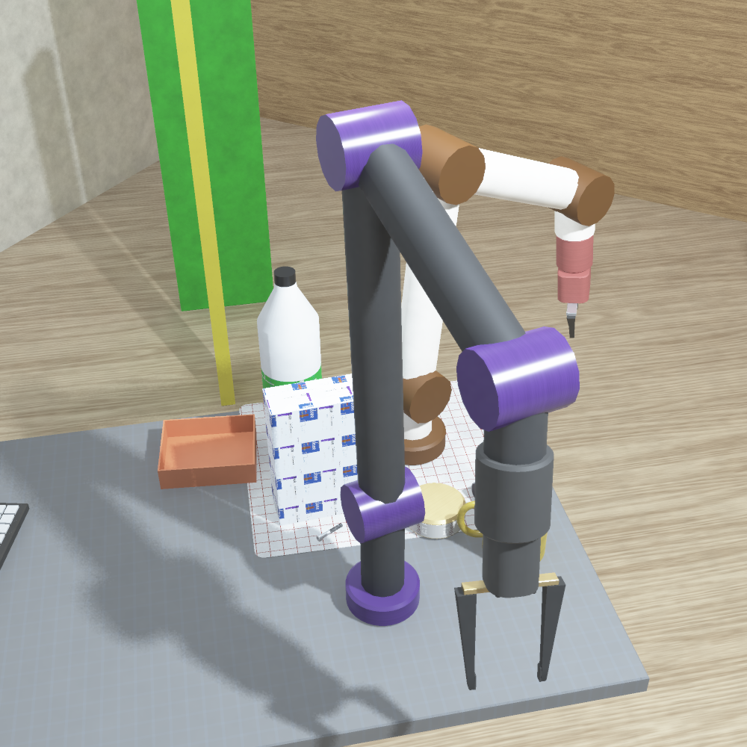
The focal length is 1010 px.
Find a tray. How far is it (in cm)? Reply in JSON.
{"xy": [208, 451], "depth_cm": 155.4}
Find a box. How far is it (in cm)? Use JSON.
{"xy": [310, 446], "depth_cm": 135.6}
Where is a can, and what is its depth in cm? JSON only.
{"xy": [439, 511], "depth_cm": 139.7}
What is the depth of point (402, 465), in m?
1.17
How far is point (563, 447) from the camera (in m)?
2.92
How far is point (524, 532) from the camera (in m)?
0.89
